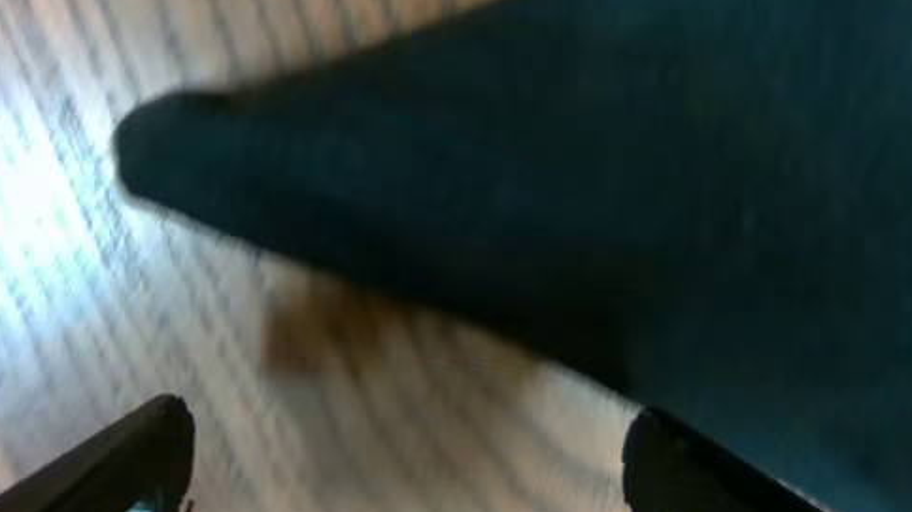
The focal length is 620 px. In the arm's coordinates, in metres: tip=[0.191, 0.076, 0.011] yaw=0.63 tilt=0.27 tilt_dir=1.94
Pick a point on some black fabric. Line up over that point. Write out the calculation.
Black fabric: at (669, 165)
Going straight down, the gripper lands at: (400, 369)
Error right in the image ≈ 0.047 m
Error up in the image ≈ 0.040 m
Image right, in the arm's axes = (cos(yaw), sin(yaw)) = (cos(0.63), sin(0.63)) = (0.808, 0.589)
Image up, in the arm's axes = (-sin(yaw), cos(yaw)) = (-0.589, 0.808)
Move = error right * image right + error up * image up = 0.047 * (0.808, 0.589) + 0.040 * (-0.589, 0.808) = (0.014, 0.060) m
New position = tip + move = (0.191, 0.076) + (0.014, 0.060) = (0.205, 0.136) m
Distance to move = sqrt(0.014^2 + 0.060^2) = 0.062 m
Lined up before moving (within 0.02 m)? 0.062 >= 0.02, so no
